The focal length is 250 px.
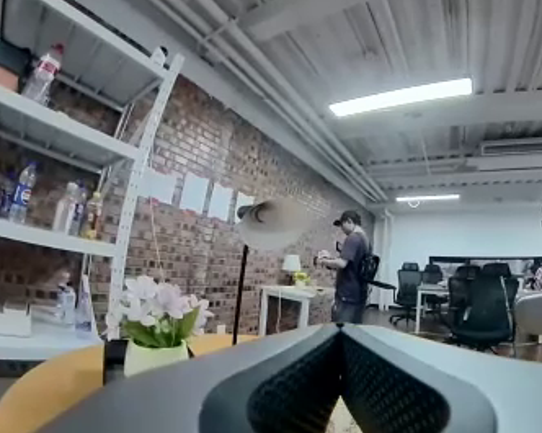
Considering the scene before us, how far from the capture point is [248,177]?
2.437m

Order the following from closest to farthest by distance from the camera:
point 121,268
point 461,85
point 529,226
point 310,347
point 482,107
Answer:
point 310,347 → point 121,268 → point 461,85 → point 482,107 → point 529,226

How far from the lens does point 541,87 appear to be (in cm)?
136.4

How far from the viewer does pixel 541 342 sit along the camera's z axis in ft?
6.059

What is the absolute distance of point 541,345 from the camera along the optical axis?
5.899 feet

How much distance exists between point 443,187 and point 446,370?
5386 mm

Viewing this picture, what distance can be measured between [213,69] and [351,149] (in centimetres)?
244.2

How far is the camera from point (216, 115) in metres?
2.110

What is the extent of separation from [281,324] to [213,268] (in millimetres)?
1219

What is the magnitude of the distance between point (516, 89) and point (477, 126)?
814 mm

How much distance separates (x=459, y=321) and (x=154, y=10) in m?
4.023

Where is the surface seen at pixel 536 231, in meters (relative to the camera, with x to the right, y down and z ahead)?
(4.945, 0.366, 2.977)

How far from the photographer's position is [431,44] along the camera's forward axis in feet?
5.043

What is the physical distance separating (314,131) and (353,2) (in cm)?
156.7

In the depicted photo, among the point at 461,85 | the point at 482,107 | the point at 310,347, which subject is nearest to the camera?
the point at 310,347

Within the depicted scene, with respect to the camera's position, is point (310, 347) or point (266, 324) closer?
point (310, 347)

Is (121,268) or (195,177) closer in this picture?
(121,268)

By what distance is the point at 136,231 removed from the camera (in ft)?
5.367

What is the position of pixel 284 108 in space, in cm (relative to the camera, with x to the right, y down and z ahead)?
(10.7, -107.3, 234.1)

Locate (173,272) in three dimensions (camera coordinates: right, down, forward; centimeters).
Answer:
(-72.8, 40.9, 184.1)

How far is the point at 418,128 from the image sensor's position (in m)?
2.299

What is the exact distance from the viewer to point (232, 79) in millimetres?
2222

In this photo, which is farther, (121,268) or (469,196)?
(469,196)
